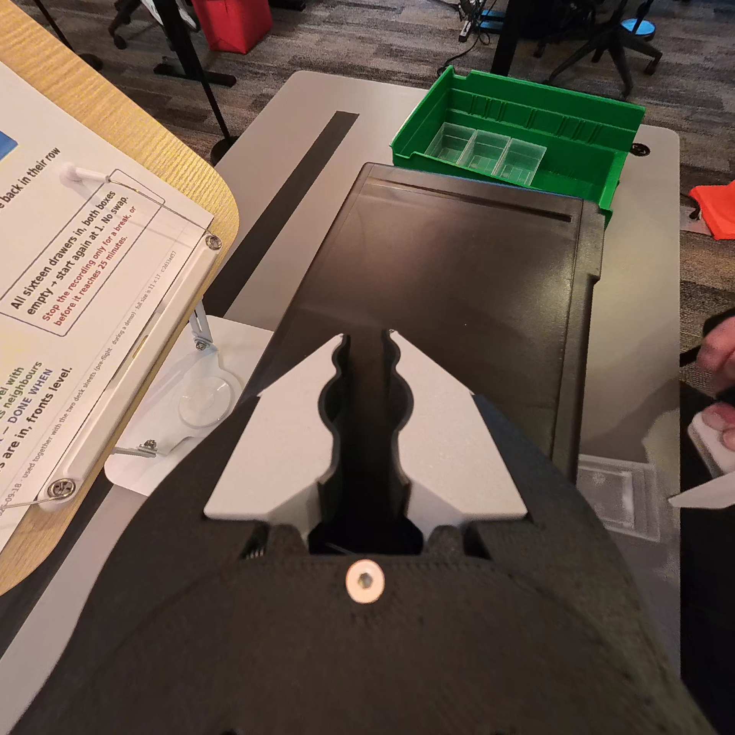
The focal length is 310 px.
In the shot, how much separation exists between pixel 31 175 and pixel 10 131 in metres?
0.03

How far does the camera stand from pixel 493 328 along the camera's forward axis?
0.16 meters

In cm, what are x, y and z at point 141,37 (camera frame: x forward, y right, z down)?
(219.3, -160.8, -234.5)

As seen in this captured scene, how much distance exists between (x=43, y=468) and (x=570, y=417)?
287 millimetres

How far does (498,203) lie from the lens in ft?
0.64

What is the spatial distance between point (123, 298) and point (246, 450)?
0.21m

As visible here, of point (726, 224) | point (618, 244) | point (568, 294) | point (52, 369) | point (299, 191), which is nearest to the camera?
point (568, 294)

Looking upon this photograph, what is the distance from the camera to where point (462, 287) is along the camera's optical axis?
17.2 centimetres

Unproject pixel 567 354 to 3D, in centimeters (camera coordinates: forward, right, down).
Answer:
(15.5, 10.0, -0.6)

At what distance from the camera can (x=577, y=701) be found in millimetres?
38

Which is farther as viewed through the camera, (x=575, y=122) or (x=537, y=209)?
(x=575, y=122)

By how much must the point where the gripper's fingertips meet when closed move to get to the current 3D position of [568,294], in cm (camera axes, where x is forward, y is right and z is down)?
(1.6, 10.9, -2.4)

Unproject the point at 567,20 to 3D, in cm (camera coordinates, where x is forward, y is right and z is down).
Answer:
(194.7, 126.5, -219.1)

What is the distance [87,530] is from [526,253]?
0.48 m

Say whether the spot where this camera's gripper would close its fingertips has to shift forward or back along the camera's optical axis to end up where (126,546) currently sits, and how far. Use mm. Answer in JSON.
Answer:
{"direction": "back", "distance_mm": 94}

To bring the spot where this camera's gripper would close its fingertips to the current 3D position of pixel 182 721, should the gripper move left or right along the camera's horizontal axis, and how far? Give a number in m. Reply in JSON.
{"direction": "left", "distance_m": 0.022}

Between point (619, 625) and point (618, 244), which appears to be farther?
point (618, 244)

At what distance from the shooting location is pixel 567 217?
0.19m

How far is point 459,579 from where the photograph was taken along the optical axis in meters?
0.05

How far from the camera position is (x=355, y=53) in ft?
6.62

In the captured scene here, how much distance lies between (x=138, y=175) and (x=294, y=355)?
0.679 ft

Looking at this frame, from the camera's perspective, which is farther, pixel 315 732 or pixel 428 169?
pixel 428 169

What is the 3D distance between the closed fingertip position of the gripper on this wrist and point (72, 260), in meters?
0.21

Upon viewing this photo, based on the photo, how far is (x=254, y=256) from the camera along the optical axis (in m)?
0.47

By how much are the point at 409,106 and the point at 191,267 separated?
613mm

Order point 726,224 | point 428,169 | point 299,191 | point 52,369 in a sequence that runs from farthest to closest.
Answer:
1. point 726,224
2. point 299,191
3. point 428,169
4. point 52,369

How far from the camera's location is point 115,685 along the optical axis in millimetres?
39
